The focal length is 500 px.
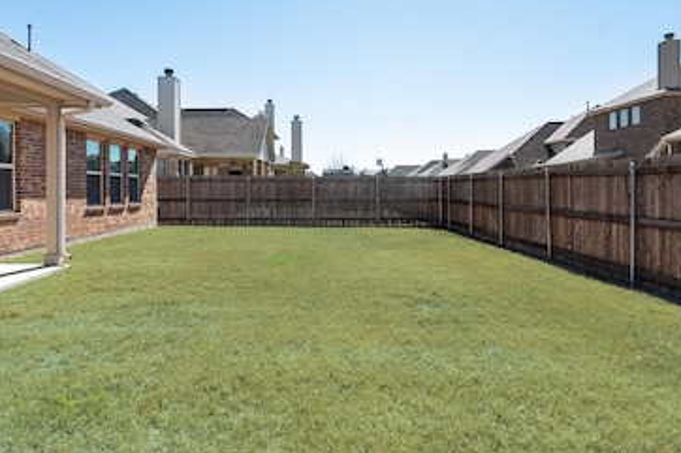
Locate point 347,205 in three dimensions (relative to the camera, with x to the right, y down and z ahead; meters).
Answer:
(0.22, -0.82, 18.89)

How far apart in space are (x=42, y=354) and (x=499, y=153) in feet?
123

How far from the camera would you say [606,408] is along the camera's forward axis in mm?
3115

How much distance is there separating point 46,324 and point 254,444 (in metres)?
3.14

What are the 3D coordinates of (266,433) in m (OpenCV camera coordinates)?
(-0.40, 1.09, 2.74)

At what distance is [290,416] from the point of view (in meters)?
2.93

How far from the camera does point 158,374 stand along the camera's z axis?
350 centimetres

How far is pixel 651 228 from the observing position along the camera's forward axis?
271 inches

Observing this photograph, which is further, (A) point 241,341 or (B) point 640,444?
(A) point 241,341

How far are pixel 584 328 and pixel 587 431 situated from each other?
2.31 meters

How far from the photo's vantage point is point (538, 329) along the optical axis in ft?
15.9

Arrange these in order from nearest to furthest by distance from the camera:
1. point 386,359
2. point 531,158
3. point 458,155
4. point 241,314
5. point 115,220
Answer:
point 386,359 < point 241,314 < point 115,220 < point 531,158 < point 458,155

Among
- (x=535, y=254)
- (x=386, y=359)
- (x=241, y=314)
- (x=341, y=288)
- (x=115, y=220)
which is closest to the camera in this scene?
(x=386, y=359)

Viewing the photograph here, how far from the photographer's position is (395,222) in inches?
743

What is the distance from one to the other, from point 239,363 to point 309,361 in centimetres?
51

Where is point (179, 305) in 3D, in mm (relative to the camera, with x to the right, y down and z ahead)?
(-1769, 853, 5536)

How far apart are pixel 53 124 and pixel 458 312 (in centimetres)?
659

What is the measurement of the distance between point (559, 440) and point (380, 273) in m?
5.25

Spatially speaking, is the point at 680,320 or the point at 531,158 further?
the point at 531,158

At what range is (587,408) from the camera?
3.11m

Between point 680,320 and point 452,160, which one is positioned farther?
point 452,160

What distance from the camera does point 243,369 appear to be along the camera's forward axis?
11.9ft

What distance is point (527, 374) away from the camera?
3.65 metres
